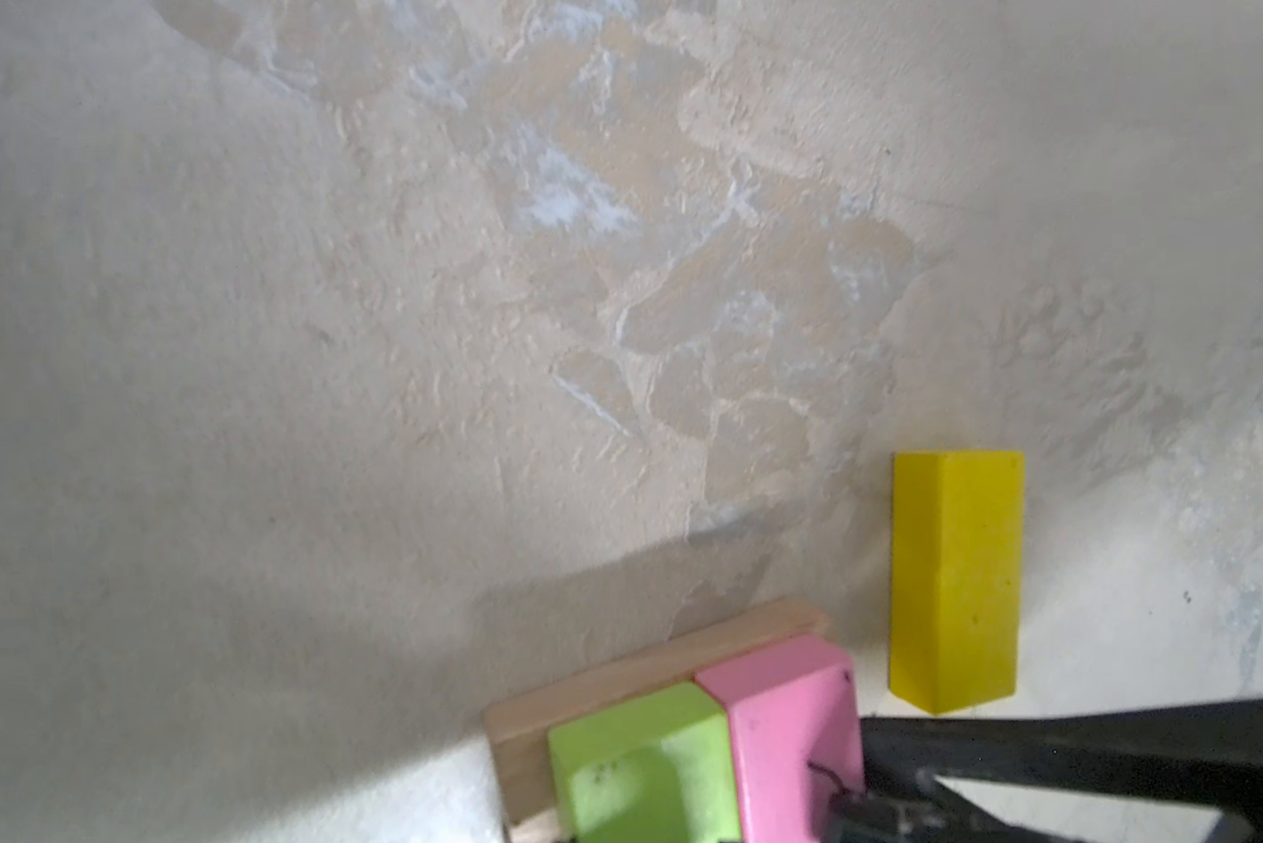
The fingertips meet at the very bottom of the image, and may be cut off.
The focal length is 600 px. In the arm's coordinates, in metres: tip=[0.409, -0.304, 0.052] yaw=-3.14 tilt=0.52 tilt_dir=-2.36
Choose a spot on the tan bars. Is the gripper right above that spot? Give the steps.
Tan bars: pixel (643, 677)
Spot straight below the gripper: (631, 802)
Offset right in the image ≈ 0.010 m
Offset up in the image ≈ 0.012 m
Image right, in the arm's axes = (cos(yaw), sin(yaw)) = (cos(-3.14), sin(-3.14)) = (-1.000, -0.002)
Image up, in the arm's axes = (-sin(yaw), cos(yaw)) = (0.002, -1.000)
Move = offset right × image right + offset up × image up = 0.010 × (-1.000, -0.002) + 0.012 × (0.002, -1.000) = (-0.010, -0.012) m
Target = tip + move = (0.409, -0.304) + (-0.010, -0.012) = (0.399, -0.316) m
Length of the move = √((-0.010)² + (-0.012)²) = 0.016 m
Lined up (within 0.02 m)? 0.016 < 0.02, so yes
